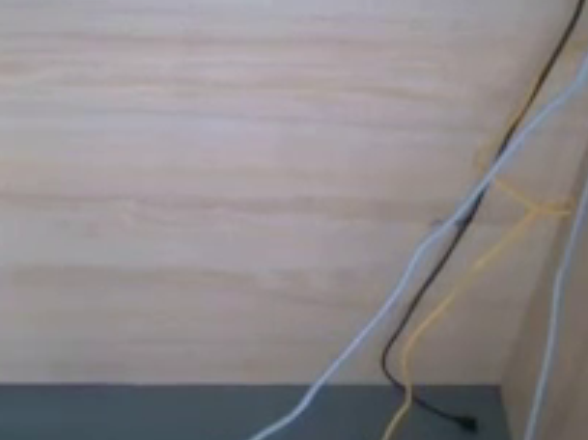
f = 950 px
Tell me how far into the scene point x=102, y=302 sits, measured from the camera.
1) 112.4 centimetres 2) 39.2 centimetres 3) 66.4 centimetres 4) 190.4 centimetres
1

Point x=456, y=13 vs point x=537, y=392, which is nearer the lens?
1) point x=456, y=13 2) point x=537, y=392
1

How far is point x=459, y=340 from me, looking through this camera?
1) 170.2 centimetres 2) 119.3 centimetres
2

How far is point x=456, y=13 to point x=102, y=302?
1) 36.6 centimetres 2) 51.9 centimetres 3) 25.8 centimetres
2

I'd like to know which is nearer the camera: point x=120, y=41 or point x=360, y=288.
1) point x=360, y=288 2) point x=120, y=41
2

